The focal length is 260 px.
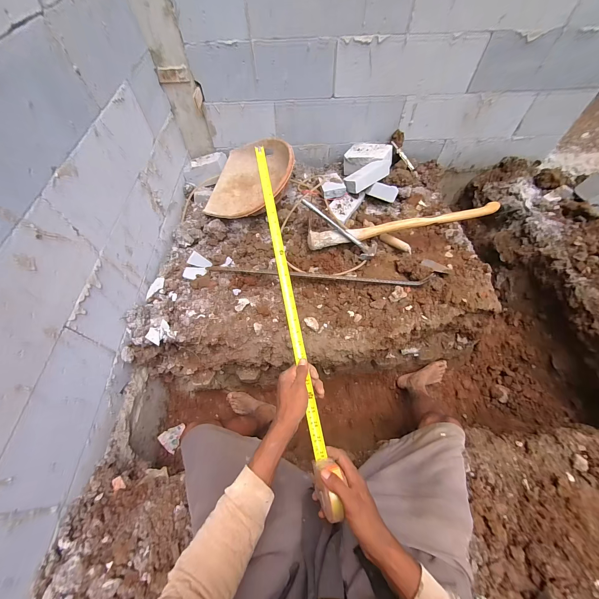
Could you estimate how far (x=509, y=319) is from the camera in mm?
1205

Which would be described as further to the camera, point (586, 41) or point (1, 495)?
point (586, 41)

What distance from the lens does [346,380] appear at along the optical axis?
3.809 feet

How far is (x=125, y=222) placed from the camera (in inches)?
33.67

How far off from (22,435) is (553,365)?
167.5cm

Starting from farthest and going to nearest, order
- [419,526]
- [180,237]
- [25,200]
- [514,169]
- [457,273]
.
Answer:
[514,169] → [180,237] → [457,273] → [25,200] → [419,526]

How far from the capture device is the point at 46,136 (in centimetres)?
59.5

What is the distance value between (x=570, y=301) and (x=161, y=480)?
1.506 m

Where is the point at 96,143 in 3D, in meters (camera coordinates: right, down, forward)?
(-0.572, -0.439, 0.738)

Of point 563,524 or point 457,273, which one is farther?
point 457,273

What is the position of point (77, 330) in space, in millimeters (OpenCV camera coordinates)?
(-566, 79, 667)

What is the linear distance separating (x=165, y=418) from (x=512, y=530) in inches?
43.28

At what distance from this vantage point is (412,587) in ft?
1.097

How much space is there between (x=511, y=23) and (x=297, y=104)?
0.851 m

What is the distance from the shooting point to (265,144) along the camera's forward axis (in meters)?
1.176

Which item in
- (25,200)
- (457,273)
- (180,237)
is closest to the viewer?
(25,200)

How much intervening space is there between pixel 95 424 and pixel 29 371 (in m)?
0.253

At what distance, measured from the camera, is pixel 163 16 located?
0.937m

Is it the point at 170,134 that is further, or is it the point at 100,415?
the point at 170,134

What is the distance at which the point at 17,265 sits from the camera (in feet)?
1.741

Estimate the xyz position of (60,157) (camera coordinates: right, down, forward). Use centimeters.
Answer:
(-57.5, -34.2, 63.0)

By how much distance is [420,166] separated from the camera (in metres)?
1.340

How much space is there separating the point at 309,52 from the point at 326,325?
42.60 inches
